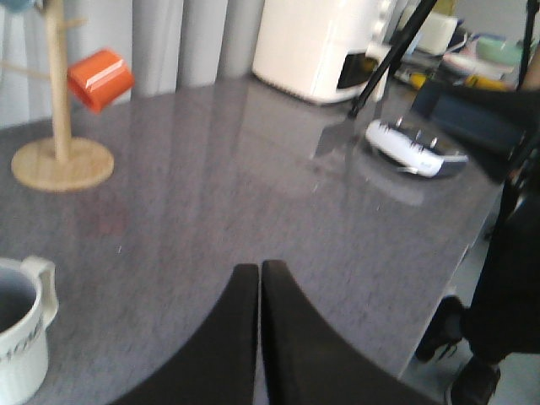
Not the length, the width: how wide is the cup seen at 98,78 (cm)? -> Around 7.6cm across.
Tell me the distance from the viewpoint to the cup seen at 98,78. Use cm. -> The depth is 52.6cm.
